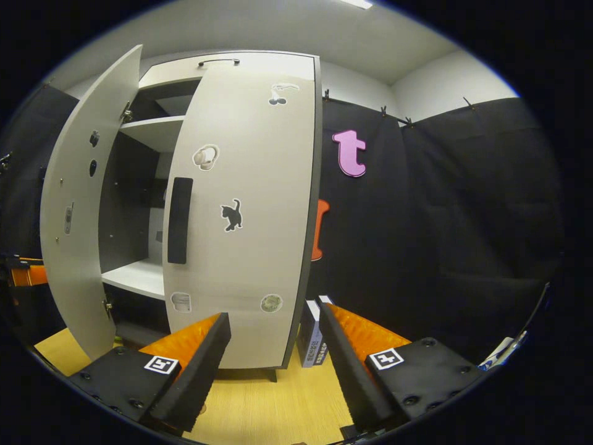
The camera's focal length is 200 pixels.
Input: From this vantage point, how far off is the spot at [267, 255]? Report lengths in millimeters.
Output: Approx. 229 mm.
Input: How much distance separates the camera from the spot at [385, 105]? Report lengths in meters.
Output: Approx. 0.977 m.
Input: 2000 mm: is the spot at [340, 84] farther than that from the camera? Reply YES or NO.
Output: NO.
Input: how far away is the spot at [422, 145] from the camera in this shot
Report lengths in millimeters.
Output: Approx. 832 mm.
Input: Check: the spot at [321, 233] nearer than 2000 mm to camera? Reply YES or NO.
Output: YES.
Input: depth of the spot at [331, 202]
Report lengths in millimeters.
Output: Approx. 811 mm.
